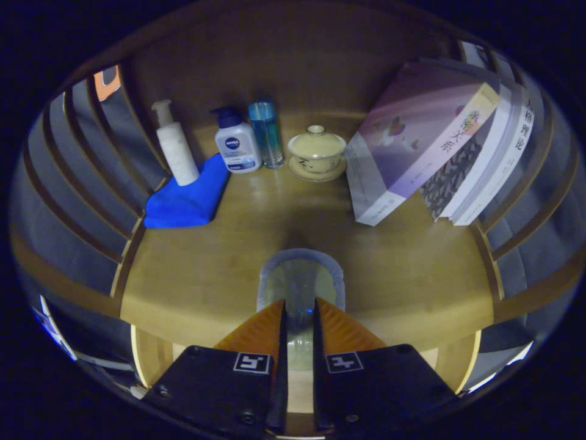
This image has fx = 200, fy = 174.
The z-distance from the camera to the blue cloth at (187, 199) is 0.261 m.
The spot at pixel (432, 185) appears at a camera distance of 0.221 m.
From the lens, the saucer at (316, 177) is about 0.276 m away.
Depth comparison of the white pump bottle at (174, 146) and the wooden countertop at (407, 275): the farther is the white pump bottle.
